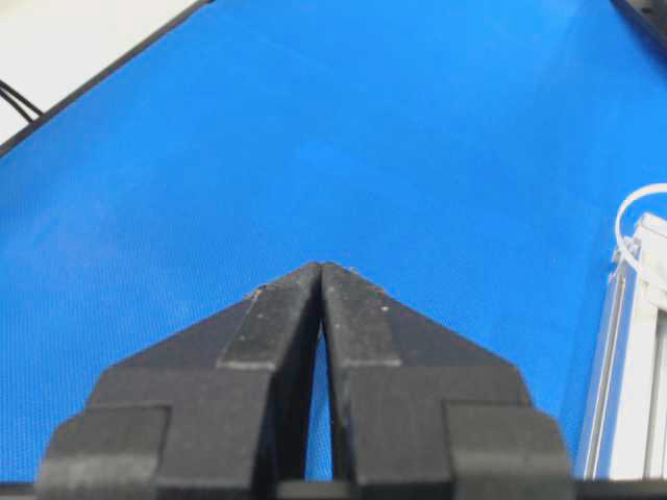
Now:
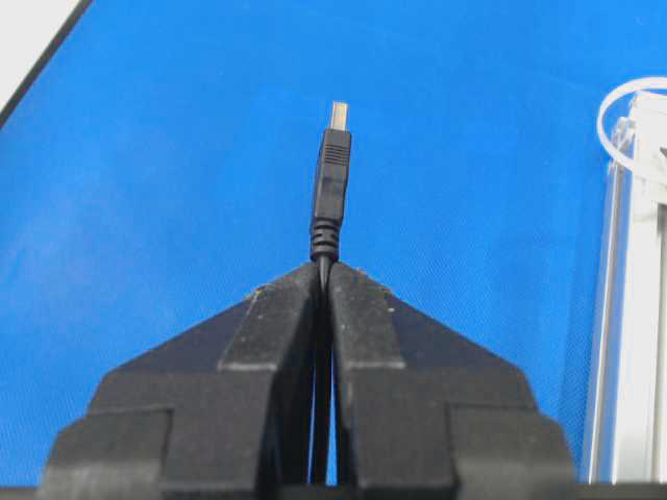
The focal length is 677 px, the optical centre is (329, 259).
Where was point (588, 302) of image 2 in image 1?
[581, 387]
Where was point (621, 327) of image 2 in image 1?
[616, 406]
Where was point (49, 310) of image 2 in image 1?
[66, 279]
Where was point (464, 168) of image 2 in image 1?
[479, 248]
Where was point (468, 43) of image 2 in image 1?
[494, 150]
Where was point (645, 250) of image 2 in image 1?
[644, 343]
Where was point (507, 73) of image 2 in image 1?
[525, 181]
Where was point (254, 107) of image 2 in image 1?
[296, 154]
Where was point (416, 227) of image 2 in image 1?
[429, 287]
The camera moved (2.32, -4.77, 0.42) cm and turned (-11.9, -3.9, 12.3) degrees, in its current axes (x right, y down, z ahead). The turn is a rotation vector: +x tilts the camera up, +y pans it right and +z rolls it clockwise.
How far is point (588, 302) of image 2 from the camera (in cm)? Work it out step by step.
Match in image 1: (581, 387)
Lens distortion: small
Corrected for the turn = (581, 387) rotated by (11.9, 3.9, -12.3) degrees = (639, 185)
Parallax in y = 185 - 302 = -117 px
Pixels from centre = 185 - 259 = -74 px
Depth = (focal length * move down - pixels from centre * move ahead) / parallax = (677 * (-4.77) - (-74) * 0.42) / (-117) = (-3229.29 - (-31.08)) / (-117) = -3198.21 / (-117) = 27.3 cm
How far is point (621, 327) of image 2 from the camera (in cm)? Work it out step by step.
Match in image 1: (616, 406)
Lens distortion: small
Corrected for the turn = (616, 406) rotated by (11.9, 3.9, -12.3) degrees = (678, 196)
Parallax in y = 196 - 327 = -131 px
Pixels from centre = 196 - 259 = -63 px
Depth = (focal length * move down - pixels from centre * move ahead) / parallax = (677 * (-4.77) - (-63) * 0.42) / (-131) = (-3229.29 - (-26.46)) / (-131) = -3202.83 / (-131) = 24.4 cm
